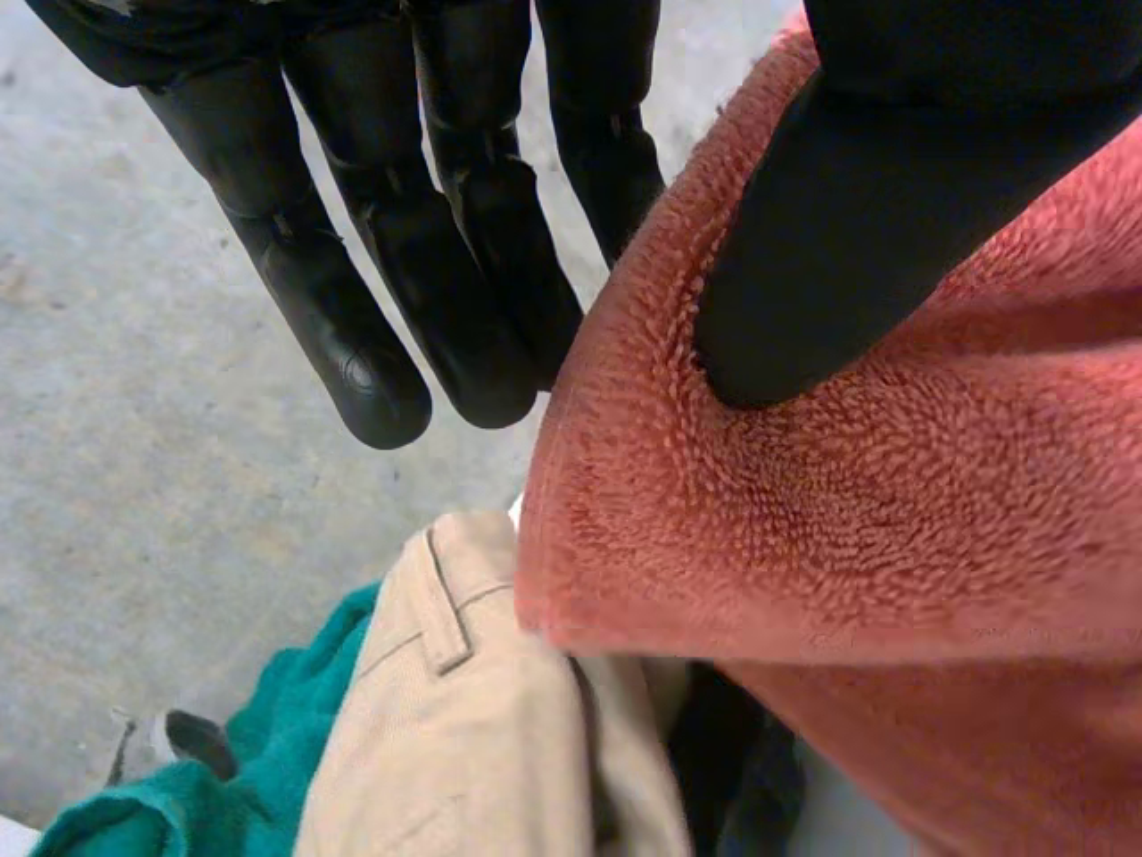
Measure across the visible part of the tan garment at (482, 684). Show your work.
True span ≈ 11.1 cm
Edges: (352, 684), (684, 684)
Apparent span = 684 - 352 = 332 px
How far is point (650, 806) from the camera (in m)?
0.177
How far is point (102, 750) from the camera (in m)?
0.534
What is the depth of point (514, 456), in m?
0.638
